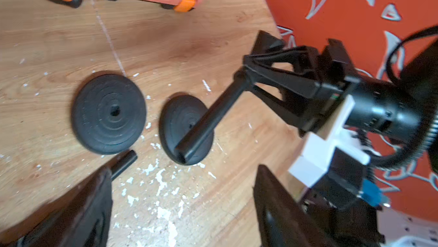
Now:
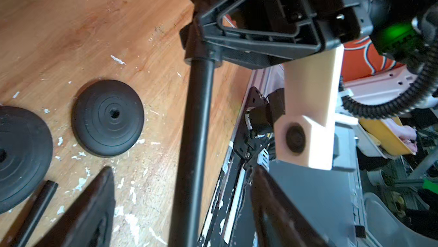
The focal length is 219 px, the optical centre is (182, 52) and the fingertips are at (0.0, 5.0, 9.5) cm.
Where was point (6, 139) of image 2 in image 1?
[122, 102]
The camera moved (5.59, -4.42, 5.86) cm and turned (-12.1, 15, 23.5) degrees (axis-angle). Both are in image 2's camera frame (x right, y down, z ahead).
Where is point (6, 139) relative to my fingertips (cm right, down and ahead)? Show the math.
Match in image 1: (122, 102)
Lens distortion: small
Corrected for the turn = (122, 102) rotated by (12.1, -15, -23.5) degrees = (78, 91)
Parallax in x = 78 - 6 = 72 px
Pixels from centre = 78 - 182 = -104 px
Depth = (focal length * move right - pixels from centre * move ahead) / parallax = (219 * 5.59 - (-104) * 5.86) / 72 = (1224.21 - (-609.44)) / 72 = 1833.65 / 72 = 25.5 cm
Right of the camera ≈ -20.6 cm
Down from the camera ≈ 9.5 cm
From the fingertips = (right, down, depth) - fingertips = (-20.6, 9.5, 25.5) - (0.0, 5.0, 9.5) = (-20.6, 4.5, 16.0) cm
Between the fingers? no
